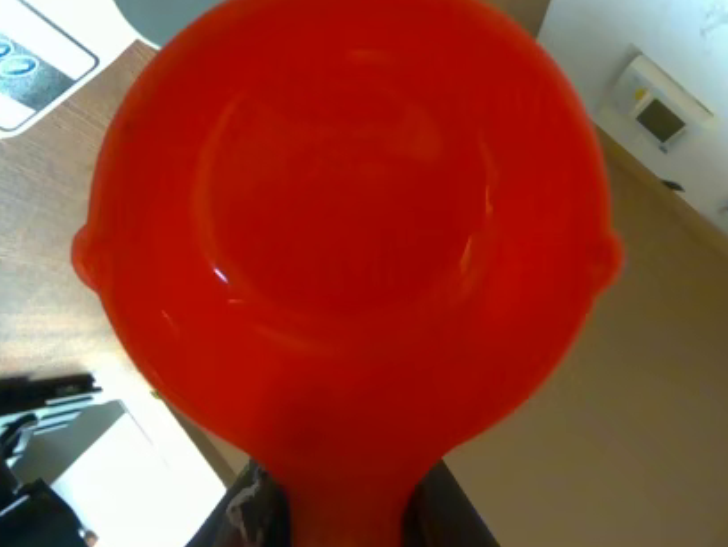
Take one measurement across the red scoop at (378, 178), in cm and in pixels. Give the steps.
Physical size ≈ 7.2 cm
Opposite edges: (200, 422), (498, 15)
Apparent size = √((498 − 200)² + (422 − 15)²) = 504 px
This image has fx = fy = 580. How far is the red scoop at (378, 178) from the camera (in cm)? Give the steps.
Depth = focal length × physical size / apparent size = 580 × 7.2 / 504 = 8.3 cm
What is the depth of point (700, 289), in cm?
84.1
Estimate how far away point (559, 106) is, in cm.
8.3
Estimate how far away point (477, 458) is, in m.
0.825
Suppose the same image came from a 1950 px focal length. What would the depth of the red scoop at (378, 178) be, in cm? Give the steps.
Depth = focal length × physical size / apparent size = 1950 × 7.2 / 504 = 27.9 cm
